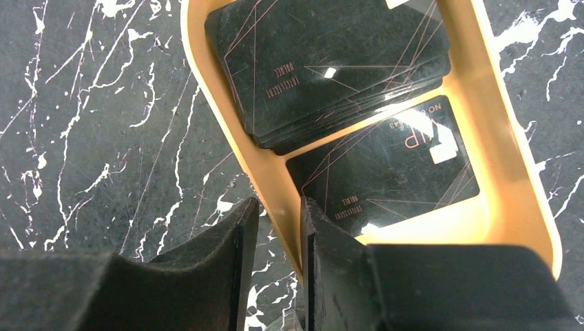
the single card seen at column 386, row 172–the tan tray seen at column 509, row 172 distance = 2.1 inches
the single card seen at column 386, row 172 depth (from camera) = 5.9 inches
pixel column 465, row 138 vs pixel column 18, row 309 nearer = pixel column 18, row 309
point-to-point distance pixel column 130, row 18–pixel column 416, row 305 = 7.4 inches
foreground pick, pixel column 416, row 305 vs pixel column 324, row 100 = pixel column 416, row 305
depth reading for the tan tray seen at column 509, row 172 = 5.2 inches
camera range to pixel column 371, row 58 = 4.6 inches
